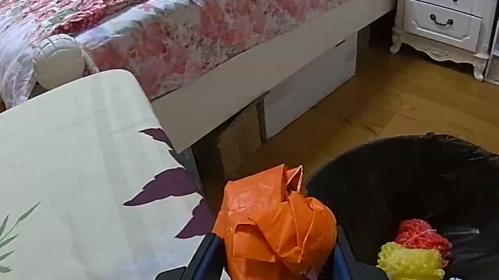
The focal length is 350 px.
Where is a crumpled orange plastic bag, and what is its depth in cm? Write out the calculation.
Location: (277, 244)
Edge pixels: (226, 257), (337, 232)
Size in the image = sqrt((337 - 226)**2 + (257 - 232)**2) = 114 px
Real size ~ 3.4 cm
Distance from the camera = focal length * real size / size in the image = 350 * 3.4 / 114 = 10.4 cm
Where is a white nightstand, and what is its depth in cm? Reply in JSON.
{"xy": [449, 10], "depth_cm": 141.8}
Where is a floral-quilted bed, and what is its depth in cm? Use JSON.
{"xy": [212, 2], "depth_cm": 72.5}
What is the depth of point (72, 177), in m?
0.223
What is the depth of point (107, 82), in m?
0.336
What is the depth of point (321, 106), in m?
1.396
